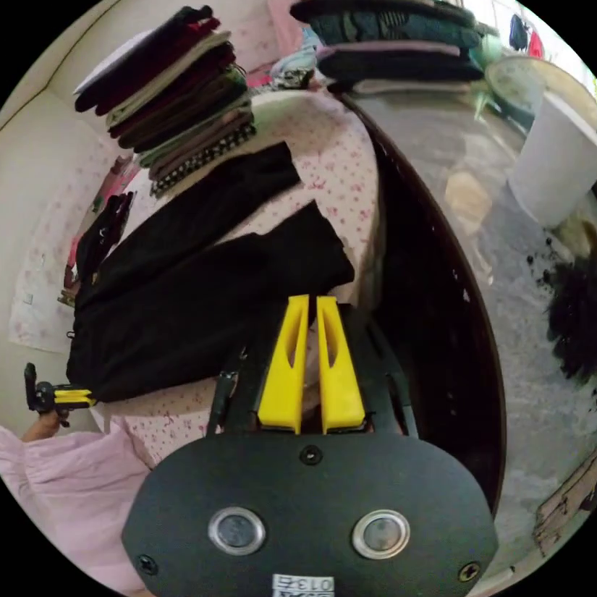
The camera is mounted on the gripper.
For the surface at (452,231) versus the surface at (195,217), closer to the camera is the surface at (452,231).
The distance from the camera to the surface at (180,439) is 10.1 inches.
The surface at (191,234) lies at roughly 13.6 inches from the camera.
From the camera's viewpoint, the closer of the surface at (449,252) and the surface at (414,189) is the surface at (449,252).
In the real scene, the surface at (195,217) and the surface at (191,234) are separated by 1.7 inches, point to point.
In this image, the depth of the surface at (482,249) is roughly 6.2 inches.
